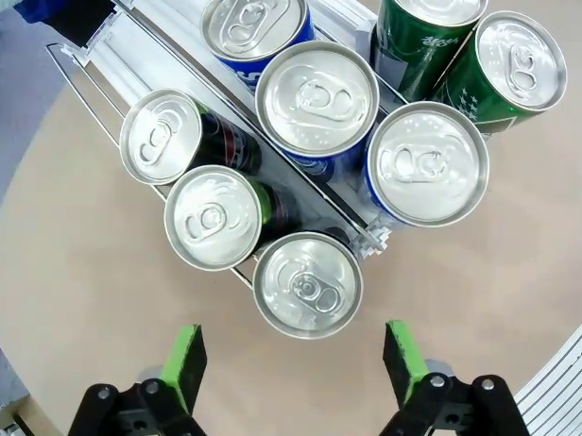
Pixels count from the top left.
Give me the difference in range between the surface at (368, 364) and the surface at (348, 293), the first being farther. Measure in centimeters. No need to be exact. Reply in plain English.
About 12 cm.
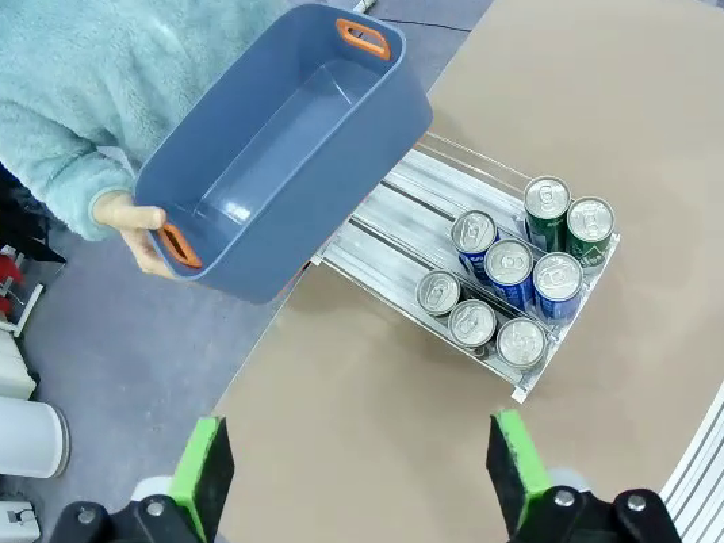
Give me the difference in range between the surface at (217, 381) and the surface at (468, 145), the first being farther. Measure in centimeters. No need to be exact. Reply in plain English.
About 109 cm.
